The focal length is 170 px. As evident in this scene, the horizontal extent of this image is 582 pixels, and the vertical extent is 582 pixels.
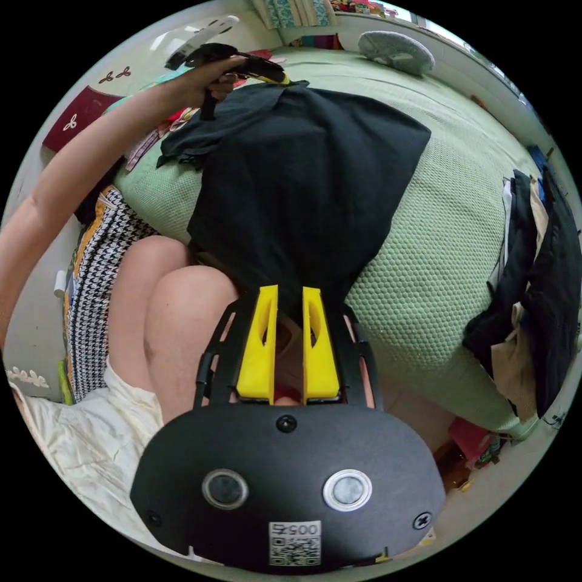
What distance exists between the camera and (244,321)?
8.8cm

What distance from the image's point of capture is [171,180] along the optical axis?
254 mm

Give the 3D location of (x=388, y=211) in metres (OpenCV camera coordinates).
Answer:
(0.105, -0.090, 0.155)

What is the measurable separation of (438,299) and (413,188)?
14.5 cm

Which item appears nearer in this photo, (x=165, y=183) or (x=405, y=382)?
(x=405, y=382)

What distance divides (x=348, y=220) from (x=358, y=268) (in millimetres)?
50

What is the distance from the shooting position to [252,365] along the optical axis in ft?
0.224

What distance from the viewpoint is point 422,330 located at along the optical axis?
149mm

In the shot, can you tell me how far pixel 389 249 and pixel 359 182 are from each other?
0.260 feet

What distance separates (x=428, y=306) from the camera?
14.6cm

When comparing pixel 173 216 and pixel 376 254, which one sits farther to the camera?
pixel 173 216

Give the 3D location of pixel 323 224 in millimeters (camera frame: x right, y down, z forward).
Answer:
(31, -71, 162)

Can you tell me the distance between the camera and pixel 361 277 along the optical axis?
171 millimetres

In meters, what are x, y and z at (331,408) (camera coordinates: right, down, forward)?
(0.013, 0.038, 0.048)

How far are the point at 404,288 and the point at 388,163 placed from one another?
15.0 cm

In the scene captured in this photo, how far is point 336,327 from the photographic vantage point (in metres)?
0.086

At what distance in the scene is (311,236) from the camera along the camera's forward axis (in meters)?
0.168

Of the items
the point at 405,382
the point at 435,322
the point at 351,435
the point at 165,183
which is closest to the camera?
the point at 351,435

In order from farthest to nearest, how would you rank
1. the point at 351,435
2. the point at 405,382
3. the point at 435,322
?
the point at 405,382
the point at 435,322
the point at 351,435

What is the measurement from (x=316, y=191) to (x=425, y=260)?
0.141 metres

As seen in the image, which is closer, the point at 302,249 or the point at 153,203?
the point at 302,249

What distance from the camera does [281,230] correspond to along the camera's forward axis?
0.178m

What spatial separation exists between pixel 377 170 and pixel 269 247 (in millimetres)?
157
